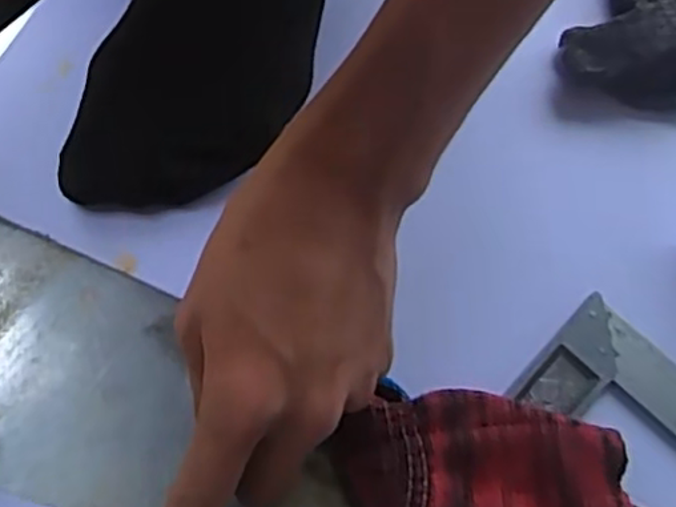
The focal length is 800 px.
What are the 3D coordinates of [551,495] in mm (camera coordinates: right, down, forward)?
(75, 84, 310)

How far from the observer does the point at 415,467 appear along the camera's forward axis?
0.307 meters

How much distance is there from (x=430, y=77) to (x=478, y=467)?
0.145m

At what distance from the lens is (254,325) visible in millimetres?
260

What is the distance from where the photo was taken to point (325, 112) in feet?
0.873

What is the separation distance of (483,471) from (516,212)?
5.39 inches

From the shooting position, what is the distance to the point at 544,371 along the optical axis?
0.351m

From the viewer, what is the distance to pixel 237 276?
0.861 ft

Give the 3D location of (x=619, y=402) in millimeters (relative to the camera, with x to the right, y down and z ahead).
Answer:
(114, 58, 352)

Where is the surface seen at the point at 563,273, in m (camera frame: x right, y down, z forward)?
(0.103, 0.006, 0.387)

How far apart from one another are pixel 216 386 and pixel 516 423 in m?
0.123

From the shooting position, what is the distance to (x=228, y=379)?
10.16 inches

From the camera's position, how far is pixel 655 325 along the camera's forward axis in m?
0.370

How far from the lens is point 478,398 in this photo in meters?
0.325

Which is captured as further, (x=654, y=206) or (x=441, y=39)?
(x=654, y=206)

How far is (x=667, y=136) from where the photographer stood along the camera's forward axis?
0.403 meters

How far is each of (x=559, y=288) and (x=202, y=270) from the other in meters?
0.186

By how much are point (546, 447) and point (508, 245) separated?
11.1cm

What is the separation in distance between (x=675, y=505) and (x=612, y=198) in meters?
0.131
